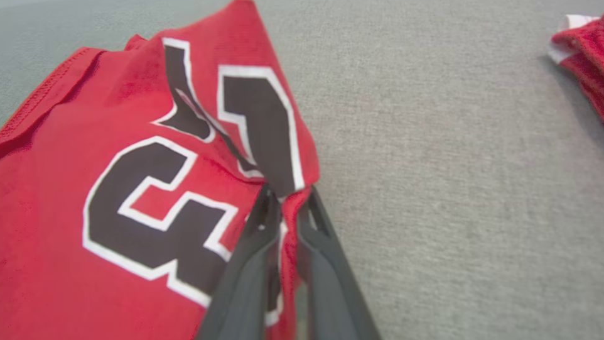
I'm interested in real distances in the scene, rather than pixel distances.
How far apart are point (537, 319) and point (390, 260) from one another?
5.7 centimetres

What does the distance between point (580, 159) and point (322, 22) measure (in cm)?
19.8

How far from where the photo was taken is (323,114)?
0.606 ft

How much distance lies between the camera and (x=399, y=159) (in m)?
0.16

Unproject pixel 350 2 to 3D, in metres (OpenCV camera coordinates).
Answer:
(0.044, -0.152, 0.281)

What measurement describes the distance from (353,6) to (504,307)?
25.4cm

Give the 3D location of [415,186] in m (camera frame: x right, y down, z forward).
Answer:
(0.055, 0.008, 0.150)

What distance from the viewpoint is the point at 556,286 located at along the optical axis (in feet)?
0.39

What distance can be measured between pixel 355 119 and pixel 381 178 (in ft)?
0.14

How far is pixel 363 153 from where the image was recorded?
0.541 ft

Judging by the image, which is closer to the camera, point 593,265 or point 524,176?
point 593,265

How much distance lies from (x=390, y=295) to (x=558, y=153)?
11.4 cm

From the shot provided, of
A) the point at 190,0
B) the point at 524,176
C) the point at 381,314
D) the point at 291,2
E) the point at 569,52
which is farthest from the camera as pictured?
the point at 190,0

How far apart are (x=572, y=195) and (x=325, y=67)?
0.15m

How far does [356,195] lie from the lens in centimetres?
15.1

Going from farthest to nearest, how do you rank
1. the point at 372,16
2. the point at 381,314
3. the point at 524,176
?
the point at 372,16
the point at 524,176
the point at 381,314

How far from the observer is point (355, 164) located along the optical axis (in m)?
0.16

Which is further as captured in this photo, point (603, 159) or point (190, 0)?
point (190, 0)

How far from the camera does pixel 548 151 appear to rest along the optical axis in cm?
15.5

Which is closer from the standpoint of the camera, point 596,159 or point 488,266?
point 488,266

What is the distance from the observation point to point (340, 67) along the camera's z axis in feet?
0.69

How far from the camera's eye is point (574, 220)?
0.13 m

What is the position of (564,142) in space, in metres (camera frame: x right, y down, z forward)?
(0.134, -0.014, 0.157)
